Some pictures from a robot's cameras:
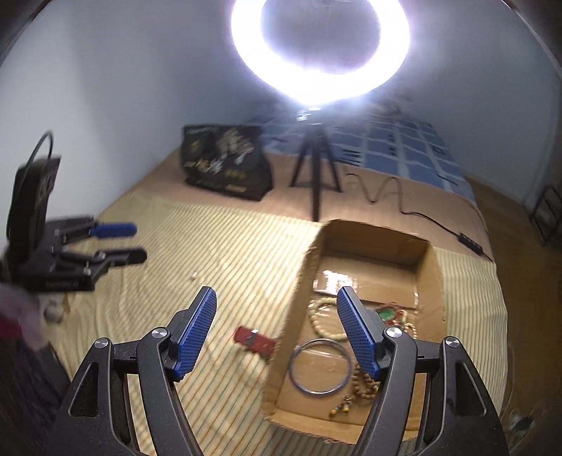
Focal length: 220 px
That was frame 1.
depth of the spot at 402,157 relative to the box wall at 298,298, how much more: Subtracting the depth of the box wall at 298,298 from that of the spot at 402,157 gives 387 millimetres.
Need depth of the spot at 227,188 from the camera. The picture puts the spot at 227,188 at a depth of 460 millimetres.
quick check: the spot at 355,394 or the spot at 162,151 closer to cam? The nearer to the camera, of the spot at 355,394 and the spot at 162,151, is the spot at 355,394.
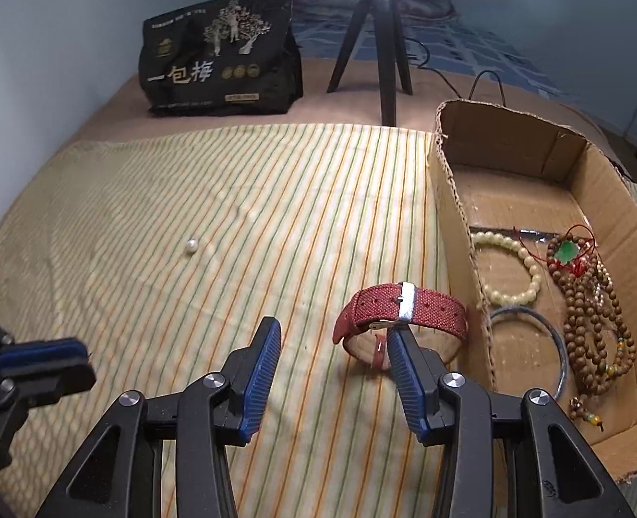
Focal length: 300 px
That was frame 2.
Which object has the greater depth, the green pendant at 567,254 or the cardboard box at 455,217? In this photo, of the green pendant at 567,254 and the cardboard box at 455,217, the more distant one is the green pendant.
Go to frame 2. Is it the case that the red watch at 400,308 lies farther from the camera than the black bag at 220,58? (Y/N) N.
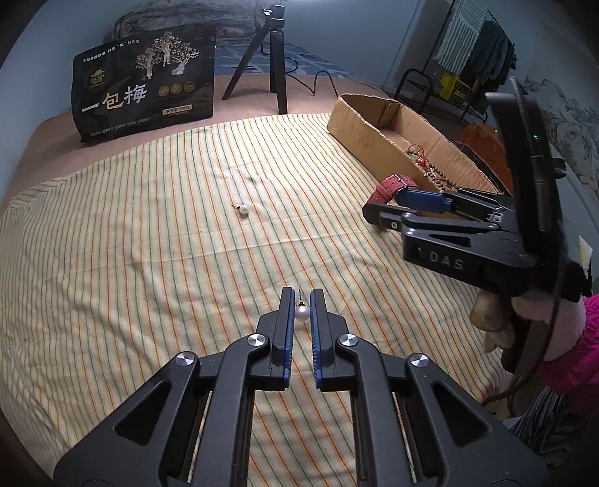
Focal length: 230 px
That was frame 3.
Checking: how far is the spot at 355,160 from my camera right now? Measured from the camera, the spot at 355,160 is 297 millimetres away.
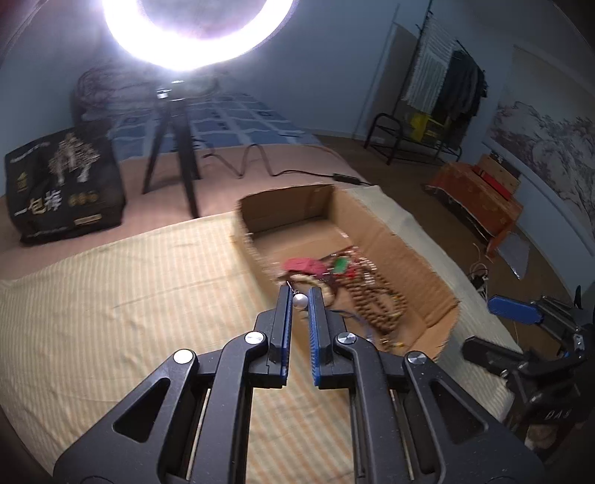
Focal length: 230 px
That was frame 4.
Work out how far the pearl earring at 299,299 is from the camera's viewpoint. Relative to the camera, the pearl earring at 299,299 sits at a depth of 122 millimetres.
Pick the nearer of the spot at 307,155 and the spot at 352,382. Between the spot at 307,155 and the spot at 352,382, the one more in the foreground is the spot at 352,382.
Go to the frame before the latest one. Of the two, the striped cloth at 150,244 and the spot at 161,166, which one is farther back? Of the striped cloth at 150,244 and the spot at 161,166, the one with the larger depth is the spot at 161,166.
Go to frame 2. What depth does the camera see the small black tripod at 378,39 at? The distance from the camera to the small black tripod at 378,39 is 244 millimetres.
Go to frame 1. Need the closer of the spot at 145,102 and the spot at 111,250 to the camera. Looking at the spot at 145,102 and the spot at 111,250, the camera sits closer to the spot at 111,250.
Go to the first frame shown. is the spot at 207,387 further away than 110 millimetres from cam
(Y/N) Y.
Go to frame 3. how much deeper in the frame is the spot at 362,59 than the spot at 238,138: The distance from the camera to the spot at 362,59 minus the distance to the spot at 238,138 comes out to 1217 millimetres.
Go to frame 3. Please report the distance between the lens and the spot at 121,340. The spot at 121,340 is at a depth of 118 millimetres.
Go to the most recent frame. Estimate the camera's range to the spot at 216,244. The depth of the spot at 216,244 is 283 millimetres.
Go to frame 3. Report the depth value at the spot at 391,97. The camera depth at the spot at 391,97 is 1729 millimetres.
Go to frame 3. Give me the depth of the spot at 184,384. The range from the camera to the spot at 184,384 is 52 millimetres.
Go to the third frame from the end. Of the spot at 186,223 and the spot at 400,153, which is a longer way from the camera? Between the spot at 186,223 and the spot at 400,153, the more distant from the lens is the spot at 400,153.
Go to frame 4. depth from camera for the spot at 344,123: From the lens, the spot at 344,123 is about 1910 millimetres away.
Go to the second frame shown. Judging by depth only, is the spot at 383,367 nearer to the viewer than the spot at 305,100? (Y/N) Y.
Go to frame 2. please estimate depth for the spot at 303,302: The spot at 303,302 lies at roughly 171 millimetres from the camera.
